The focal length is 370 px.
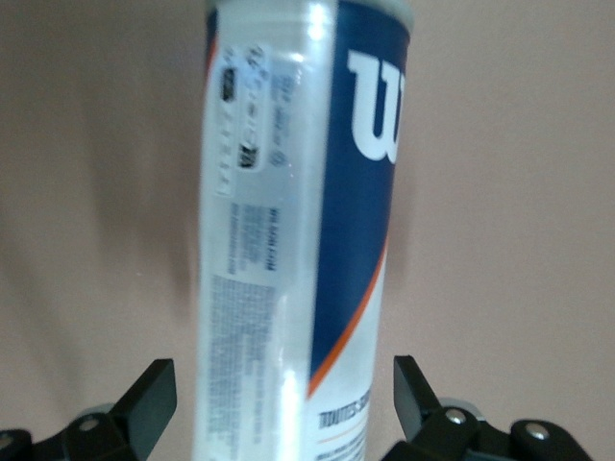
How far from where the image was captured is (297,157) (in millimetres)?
111

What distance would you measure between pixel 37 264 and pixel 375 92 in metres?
0.18

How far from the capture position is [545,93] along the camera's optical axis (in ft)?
0.63

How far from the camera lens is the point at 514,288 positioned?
20.4 cm

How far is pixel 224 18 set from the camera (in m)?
0.11

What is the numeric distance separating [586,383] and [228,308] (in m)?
0.22

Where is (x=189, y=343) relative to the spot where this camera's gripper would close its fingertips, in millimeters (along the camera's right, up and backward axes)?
(-53, 1, -32)

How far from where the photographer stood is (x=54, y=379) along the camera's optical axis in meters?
0.19

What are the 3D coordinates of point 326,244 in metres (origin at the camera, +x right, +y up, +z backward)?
(0.005, -0.004, -0.117)

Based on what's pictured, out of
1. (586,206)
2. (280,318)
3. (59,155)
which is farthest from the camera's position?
(586,206)

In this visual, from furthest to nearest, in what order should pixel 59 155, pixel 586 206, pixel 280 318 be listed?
1. pixel 586 206
2. pixel 59 155
3. pixel 280 318

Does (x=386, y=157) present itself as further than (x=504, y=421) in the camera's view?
No

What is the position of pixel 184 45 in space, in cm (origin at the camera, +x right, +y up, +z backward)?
(-6.0, 8.9, -17.7)

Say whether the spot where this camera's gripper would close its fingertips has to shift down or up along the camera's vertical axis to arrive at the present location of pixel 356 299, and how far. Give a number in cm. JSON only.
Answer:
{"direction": "up", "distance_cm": 3.7}

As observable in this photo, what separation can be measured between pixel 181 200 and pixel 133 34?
0.08 metres

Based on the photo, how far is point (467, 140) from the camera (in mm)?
192

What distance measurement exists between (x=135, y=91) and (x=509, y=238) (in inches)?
8.12

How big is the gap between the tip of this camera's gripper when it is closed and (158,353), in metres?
0.08

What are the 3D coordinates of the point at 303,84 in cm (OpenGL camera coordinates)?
(-0.2, 4.3, -10.7)

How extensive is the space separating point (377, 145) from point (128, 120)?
0.13 meters

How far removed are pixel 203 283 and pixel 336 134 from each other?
6.7cm

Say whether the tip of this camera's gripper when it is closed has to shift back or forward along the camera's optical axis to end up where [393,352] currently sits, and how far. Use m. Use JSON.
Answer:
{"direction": "forward", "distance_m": 0.040}

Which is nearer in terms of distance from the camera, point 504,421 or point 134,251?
point 134,251

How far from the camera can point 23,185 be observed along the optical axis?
0.586ft

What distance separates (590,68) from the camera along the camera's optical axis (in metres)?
0.19

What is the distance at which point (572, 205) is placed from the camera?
200 mm

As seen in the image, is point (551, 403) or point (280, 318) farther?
point (551, 403)
